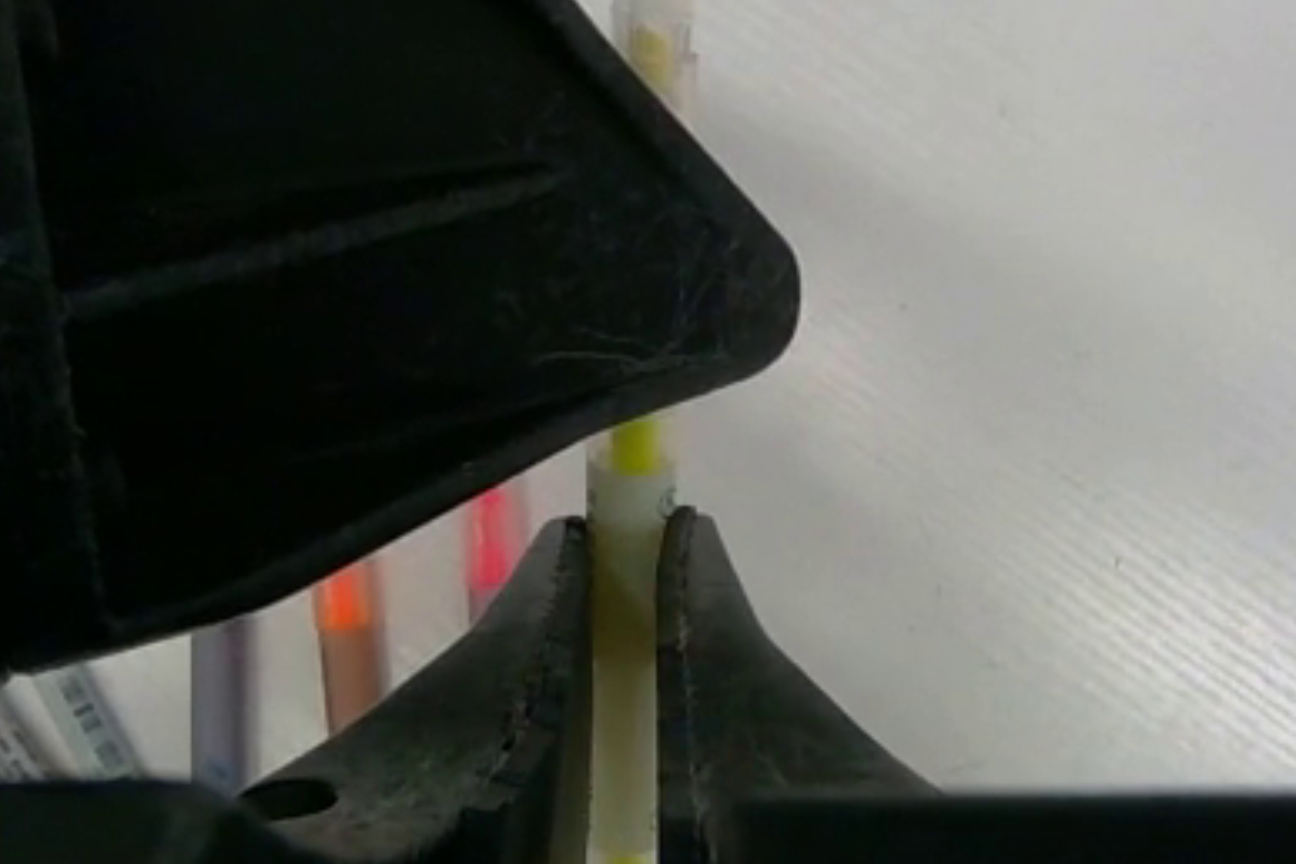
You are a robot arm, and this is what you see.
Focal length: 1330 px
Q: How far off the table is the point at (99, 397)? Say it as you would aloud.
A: Twenty-one centimetres
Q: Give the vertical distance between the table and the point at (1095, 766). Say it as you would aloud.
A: Zero centimetres
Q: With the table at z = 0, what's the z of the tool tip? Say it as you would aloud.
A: Fourteen centimetres
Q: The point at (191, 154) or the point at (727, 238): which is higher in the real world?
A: The point at (191, 154)
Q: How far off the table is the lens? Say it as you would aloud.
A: Twenty-nine centimetres
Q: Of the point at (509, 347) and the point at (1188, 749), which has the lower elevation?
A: The point at (1188, 749)
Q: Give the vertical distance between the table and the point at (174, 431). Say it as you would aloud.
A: Twenty centimetres
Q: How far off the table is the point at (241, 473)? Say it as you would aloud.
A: Twenty centimetres
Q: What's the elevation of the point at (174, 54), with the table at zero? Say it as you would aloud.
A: Twenty-one centimetres
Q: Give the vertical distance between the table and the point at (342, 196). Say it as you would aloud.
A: Twenty centimetres
